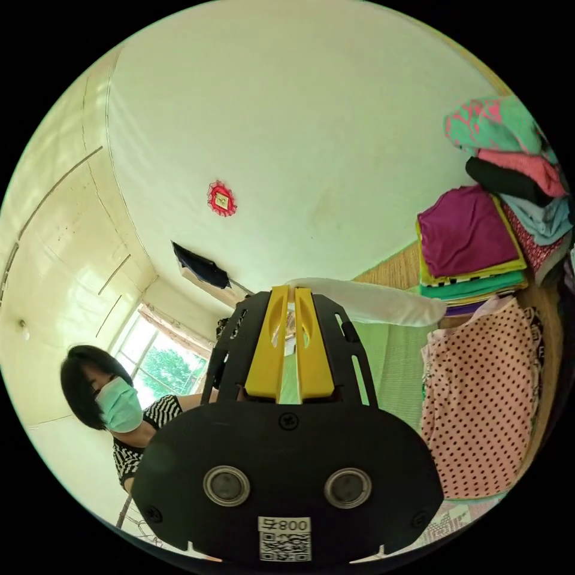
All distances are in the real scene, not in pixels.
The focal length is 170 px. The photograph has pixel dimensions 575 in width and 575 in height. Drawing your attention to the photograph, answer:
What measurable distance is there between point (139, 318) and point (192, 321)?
1.286 metres

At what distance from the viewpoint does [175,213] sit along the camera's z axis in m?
1.251

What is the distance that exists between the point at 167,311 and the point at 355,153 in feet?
12.339

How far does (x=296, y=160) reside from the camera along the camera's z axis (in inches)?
25.67

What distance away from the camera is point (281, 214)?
94.7 centimetres

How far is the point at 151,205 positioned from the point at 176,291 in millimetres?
2243

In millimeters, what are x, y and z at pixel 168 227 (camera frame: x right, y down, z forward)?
(-1297, -698, 1456)

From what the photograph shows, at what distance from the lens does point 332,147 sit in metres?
0.545

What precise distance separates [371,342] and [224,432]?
79.0 cm

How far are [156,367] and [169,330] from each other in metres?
0.871

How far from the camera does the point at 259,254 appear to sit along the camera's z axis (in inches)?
52.06

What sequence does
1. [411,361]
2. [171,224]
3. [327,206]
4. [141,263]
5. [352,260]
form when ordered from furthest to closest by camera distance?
1. [141,263]
2. [171,224]
3. [352,260]
4. [327,206]
5. [411,361]

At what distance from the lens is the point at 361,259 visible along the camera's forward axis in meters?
0.991

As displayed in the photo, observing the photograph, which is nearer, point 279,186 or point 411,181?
point 411,181

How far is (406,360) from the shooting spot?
1.622 feet

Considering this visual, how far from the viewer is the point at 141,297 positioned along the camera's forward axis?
8.864ft

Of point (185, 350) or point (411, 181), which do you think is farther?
point (185, 350)

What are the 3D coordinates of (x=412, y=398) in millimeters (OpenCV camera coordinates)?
(404, 347, 389)

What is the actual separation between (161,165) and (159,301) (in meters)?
2.887

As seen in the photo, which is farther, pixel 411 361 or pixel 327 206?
pixel 327 206

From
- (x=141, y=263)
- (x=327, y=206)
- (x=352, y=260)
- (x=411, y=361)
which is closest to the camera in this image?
(x=411, y=361)

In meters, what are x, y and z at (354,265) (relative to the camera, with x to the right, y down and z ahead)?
(0.433, -0.179, 1.048)

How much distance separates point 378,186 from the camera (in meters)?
0.603
